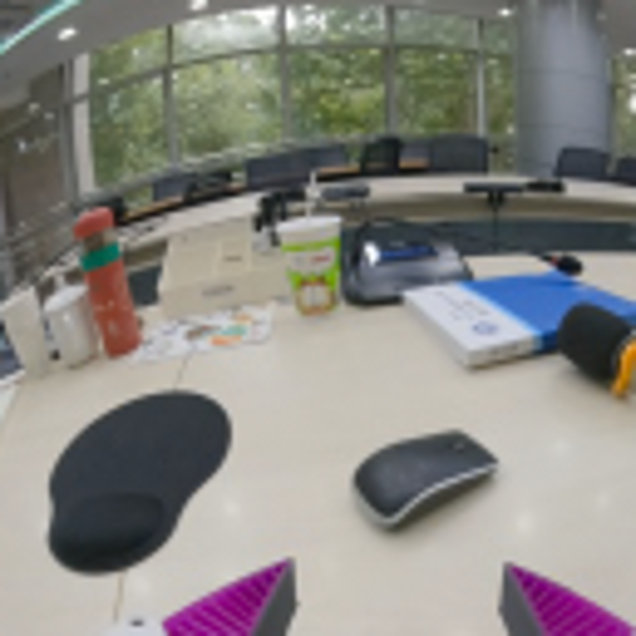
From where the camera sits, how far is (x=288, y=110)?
4836 mm

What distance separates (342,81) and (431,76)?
3.662 feet

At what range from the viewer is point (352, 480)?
12.42 inches

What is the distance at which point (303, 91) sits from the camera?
4756 mm

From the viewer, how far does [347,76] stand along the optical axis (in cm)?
473.2

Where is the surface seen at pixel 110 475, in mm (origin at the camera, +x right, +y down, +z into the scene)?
(-204, 135, 357)

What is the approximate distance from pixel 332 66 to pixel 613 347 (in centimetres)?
536.9

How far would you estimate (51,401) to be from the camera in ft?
1.740

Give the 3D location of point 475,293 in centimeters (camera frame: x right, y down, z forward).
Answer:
(21.5, -4.0, 57.3)

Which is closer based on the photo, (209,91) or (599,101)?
(599,101)

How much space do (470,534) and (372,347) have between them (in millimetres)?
293

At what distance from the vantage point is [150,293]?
202.5 cm

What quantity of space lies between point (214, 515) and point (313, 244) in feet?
1.197

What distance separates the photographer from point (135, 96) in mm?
4504

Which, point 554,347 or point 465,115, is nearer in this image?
point 554,347

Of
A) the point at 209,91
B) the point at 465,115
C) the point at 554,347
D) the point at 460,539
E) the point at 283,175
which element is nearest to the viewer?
the point at 460,539

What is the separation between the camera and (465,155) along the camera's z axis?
3.003 meters

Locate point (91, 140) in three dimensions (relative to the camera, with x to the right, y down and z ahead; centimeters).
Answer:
(-302.3, -244.4, 461.1)

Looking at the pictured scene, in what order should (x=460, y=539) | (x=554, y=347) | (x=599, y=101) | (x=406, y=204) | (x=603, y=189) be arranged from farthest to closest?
(x=599, y=101) > (x=603, y=189) > (x=406, y=204) > (x=554, y=347) > (x=460, y=539)

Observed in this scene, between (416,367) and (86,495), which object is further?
(416,367)

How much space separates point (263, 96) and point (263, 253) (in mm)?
4839

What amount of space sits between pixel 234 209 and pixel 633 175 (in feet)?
12.037

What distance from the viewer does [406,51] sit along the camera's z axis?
4634 millimetres
